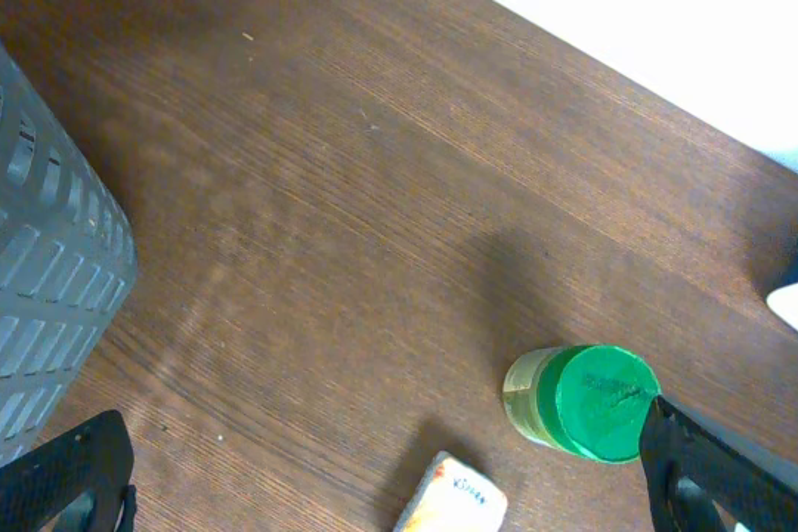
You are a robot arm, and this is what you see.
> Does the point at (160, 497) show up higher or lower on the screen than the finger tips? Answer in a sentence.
The point at (160, 497) is lower in the photo.
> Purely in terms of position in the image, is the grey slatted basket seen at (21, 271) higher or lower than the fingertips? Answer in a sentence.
In the image, the grey slatted basket seen at (21, 271) appears higher than the fingertips.
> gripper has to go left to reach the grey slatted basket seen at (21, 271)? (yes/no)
yes
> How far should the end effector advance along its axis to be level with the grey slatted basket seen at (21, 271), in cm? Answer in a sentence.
The remaining forward travel before the fingers are even with the grey slatted basket seen at (21, 271) is 9.8 cm.
